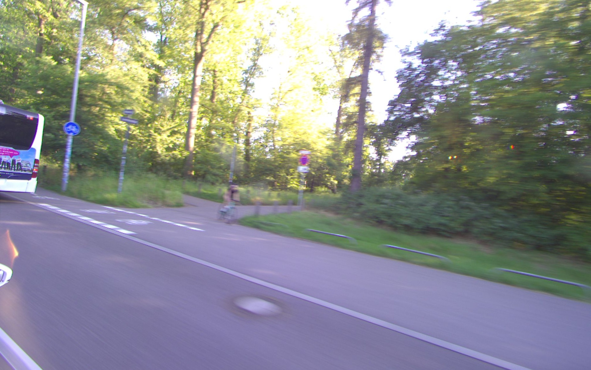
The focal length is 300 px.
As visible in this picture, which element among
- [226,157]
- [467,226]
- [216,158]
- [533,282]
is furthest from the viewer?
[226,157]

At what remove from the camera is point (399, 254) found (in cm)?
945

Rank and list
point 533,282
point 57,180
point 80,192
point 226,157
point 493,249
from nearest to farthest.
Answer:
point 533,282 → point 493,249 → point 80,192 → point 57,180 → point 226,157

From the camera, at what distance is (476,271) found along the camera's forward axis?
8264mm

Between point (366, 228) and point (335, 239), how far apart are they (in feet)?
12.8

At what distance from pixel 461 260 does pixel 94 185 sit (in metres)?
15.4

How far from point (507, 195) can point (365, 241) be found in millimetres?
6590

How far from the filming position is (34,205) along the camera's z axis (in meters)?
10.2

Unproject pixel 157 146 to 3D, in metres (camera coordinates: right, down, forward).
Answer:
(-11.00, -3.54, 23.91)

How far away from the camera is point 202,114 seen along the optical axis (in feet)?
110

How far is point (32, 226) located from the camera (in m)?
7.00

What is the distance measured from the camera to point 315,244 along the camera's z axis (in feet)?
32.8

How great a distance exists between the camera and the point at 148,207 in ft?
44.6

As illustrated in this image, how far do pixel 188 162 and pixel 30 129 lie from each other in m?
16.2

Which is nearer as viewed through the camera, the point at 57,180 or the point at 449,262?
the point at 449,262

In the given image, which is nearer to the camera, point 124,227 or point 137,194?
point 124,227

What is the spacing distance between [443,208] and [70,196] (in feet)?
54.9

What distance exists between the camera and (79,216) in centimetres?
920

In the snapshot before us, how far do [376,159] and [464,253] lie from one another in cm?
1256

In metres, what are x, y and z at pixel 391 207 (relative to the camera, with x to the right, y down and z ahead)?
(4.43, 0.62, 14.23)

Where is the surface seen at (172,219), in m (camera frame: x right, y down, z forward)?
(-4.63, 0.94, 11.29)

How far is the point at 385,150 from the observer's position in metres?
20.4

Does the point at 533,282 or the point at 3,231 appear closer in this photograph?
the point at 3,231
